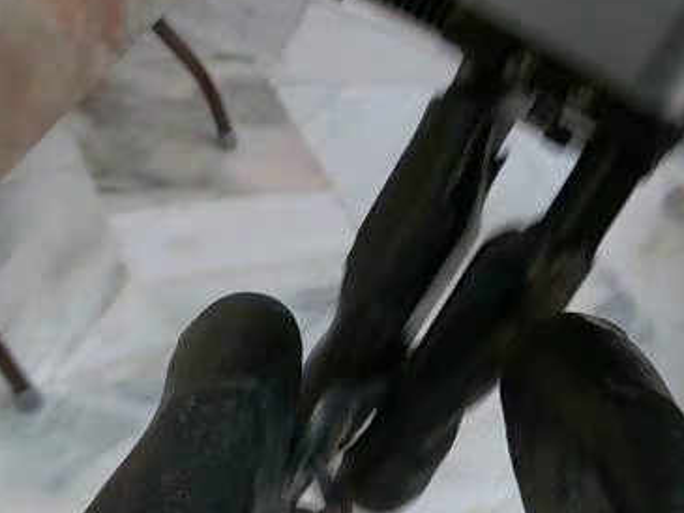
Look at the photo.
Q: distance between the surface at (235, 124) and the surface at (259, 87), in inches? 3.8 in
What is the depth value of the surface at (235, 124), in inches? 47.0 in
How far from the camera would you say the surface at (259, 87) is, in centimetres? 125.2 cm
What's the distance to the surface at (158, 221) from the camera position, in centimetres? 105.2 cm
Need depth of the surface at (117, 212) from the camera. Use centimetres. 105.3 cm
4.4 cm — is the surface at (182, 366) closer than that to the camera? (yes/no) No
